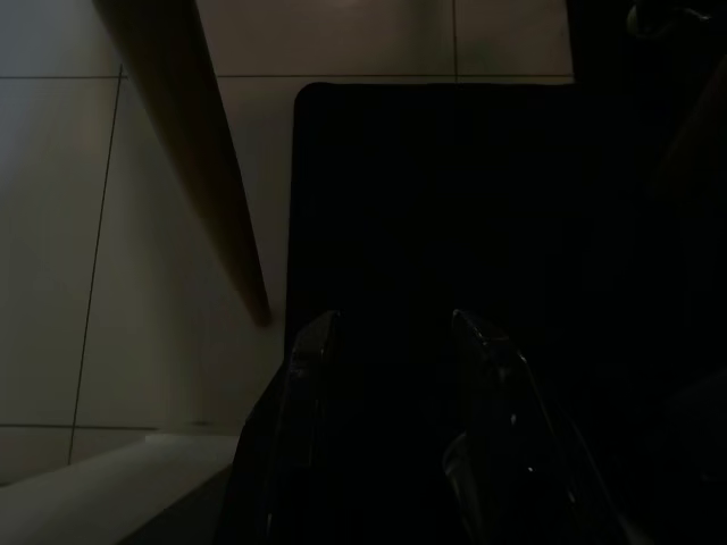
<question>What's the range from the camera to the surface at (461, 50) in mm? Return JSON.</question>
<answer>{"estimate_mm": 823}</answer>
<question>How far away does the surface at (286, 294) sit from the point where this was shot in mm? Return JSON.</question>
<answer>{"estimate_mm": 729}</answer>
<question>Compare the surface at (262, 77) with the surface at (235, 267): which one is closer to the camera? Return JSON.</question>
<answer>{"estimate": "surface at (235, 267)"}</answer>
